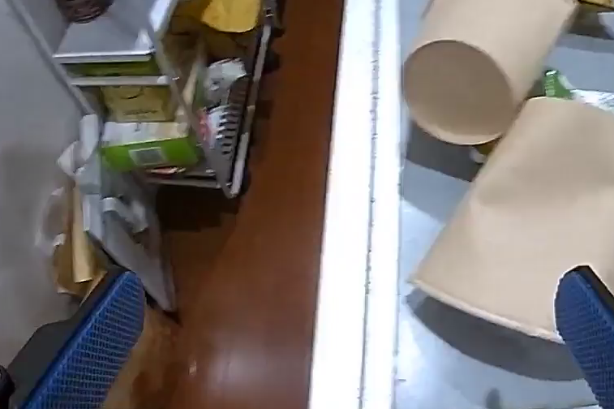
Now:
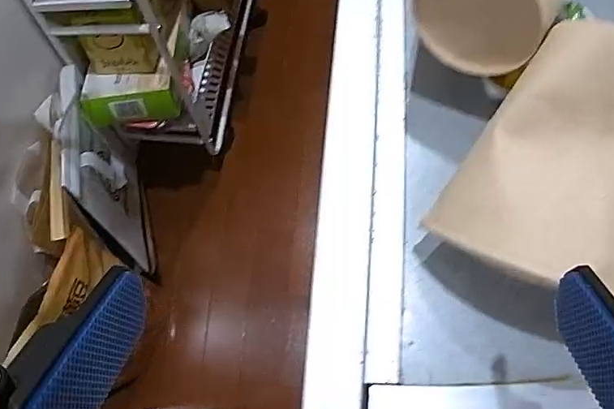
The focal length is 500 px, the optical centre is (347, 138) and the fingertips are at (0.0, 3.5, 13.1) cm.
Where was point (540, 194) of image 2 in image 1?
[512, 254]
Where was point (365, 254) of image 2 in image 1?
[362, 303]
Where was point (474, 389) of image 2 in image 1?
out of view
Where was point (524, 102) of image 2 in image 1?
[496, 175]
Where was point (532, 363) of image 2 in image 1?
[516, 397]
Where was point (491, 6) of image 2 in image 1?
[469, 86]
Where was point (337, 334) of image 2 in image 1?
[337, 372]
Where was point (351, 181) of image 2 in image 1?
[350, 239]
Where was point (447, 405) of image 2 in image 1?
out of view
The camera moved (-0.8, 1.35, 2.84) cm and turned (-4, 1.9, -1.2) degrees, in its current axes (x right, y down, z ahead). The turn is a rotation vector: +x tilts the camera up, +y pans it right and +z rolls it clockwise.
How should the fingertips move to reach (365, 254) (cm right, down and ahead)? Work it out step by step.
Same point in image 1: (362, 303)
Lens distortion: small
Corrected for the turn = (362, 303) rotated by (4, -1.9, 1.2) degrees = (342, 265)
Disparity in x = 342 - 365 = -23 px
Pixels from centre = 342 - 347 = -5 px
Depth = (focal length * move right - pixels from centre * move ahead) / disparity = (500 * (-0.8) - (-5) * 2.84) / (-23) = (-400 - (-14.2)) / (-23) = -385.8 / (-23) = 16.8 cm
Right of the camera = (x - centre x) * depth / focal length = (365 - 347) * 16.8 / 500 = 0.6 cm
Down from the camera = (y - centre y) * depth / focal length = (254 - 138) * 16.8 / 500 = 3.9 cm
Offset = (right, down, depth) - fingertips = (0.6, 3.9, 16.8) - (0.0, 3.5, 13.1) = (0.6, 0.4, 3.7) cm
Between the fingers? no
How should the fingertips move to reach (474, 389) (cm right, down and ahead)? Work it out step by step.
Same point in image 1: out of view, so can't triangulate
Depth ~ 15.7 cm
Right of the camera ~ 4.5 cm
Down from the camera ~ 8.9 cm
Offset = (right, down, depth) - fingertips = (4.5, 8.9, 15.7) - (0.0, 3.5, 13.1) = (4.5, 5.4, 2.6) cm
Between the fingers? no
